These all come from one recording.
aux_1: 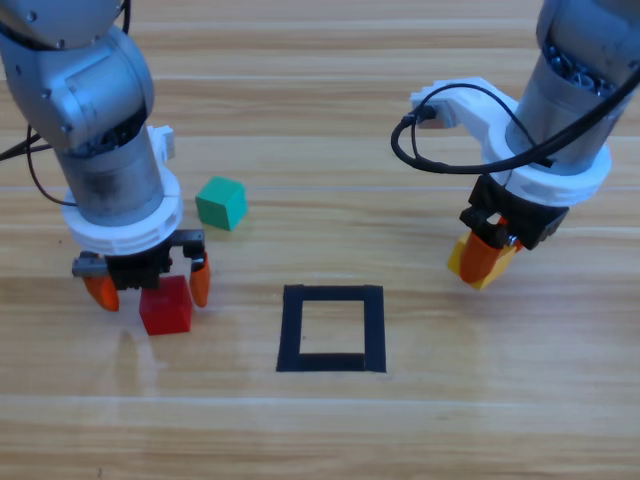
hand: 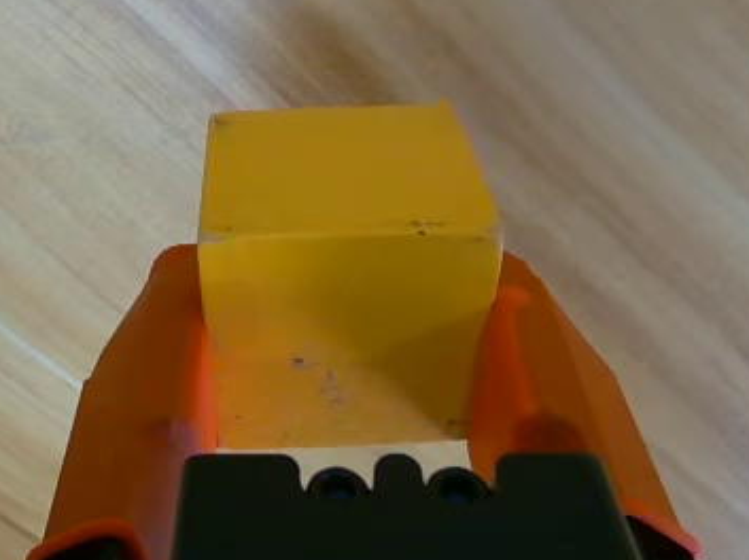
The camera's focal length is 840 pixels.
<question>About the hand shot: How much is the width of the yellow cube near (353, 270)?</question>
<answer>4.2cm</answer>
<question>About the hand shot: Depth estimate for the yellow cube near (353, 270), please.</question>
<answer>11.7cm</answer>
